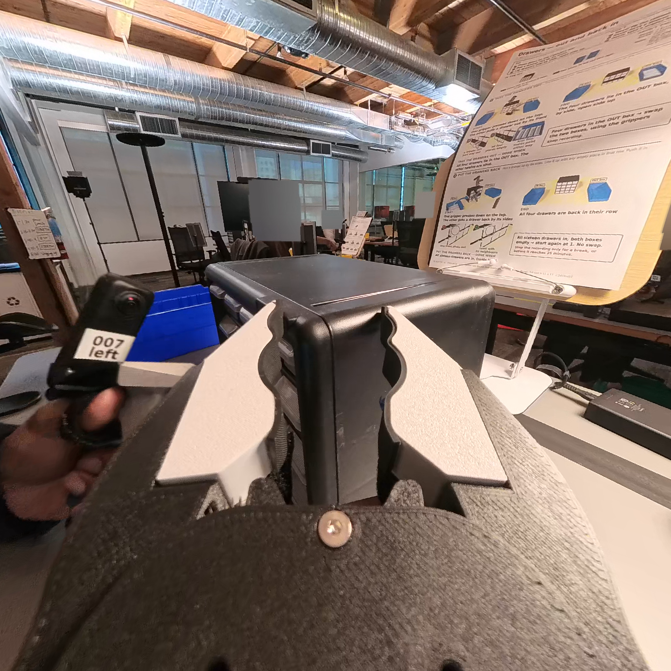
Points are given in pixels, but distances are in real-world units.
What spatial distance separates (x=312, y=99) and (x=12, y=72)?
150.23 inches

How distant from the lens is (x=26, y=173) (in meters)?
4.132

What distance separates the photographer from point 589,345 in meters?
1.334

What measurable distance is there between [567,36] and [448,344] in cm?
623.6

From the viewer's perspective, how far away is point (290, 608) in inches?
1.64

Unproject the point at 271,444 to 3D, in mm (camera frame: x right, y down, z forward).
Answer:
(-16, 27, 71)

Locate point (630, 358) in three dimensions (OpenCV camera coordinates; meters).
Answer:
(1.633, 0.128, 1.556)

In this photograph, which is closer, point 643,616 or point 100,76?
point 643,616

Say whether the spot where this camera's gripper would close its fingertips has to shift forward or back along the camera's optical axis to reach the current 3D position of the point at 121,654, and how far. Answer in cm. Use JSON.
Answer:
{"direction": "back", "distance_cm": 11.5}

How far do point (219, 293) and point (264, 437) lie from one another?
257mm

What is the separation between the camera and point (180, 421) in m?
0.074

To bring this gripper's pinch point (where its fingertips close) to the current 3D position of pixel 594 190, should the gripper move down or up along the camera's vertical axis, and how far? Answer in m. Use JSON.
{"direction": "up", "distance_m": 0.174}

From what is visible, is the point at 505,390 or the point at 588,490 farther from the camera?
the point at 505,390

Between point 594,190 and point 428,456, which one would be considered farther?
point 594,190

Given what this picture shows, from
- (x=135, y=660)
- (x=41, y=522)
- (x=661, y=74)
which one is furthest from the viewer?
(x=661, y=74)

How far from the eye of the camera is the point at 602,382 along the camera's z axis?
5.476 ft

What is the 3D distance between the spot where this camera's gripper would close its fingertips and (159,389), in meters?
0.123

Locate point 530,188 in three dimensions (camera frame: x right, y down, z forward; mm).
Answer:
(293, -220, 423)

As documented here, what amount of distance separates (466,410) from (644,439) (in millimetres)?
426

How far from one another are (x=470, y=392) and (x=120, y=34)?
5340 mm

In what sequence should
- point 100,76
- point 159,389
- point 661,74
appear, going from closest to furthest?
point 159,389 < point 661,74 < point 100,76

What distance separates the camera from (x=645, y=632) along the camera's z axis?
0.188 meters

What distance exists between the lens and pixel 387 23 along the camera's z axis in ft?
10.740

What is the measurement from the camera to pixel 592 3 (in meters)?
2.835

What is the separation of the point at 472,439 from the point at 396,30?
478.7 cm

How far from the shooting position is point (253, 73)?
478.0 centimetres

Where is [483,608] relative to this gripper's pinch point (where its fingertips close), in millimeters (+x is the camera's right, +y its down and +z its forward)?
(24, 56, -111)
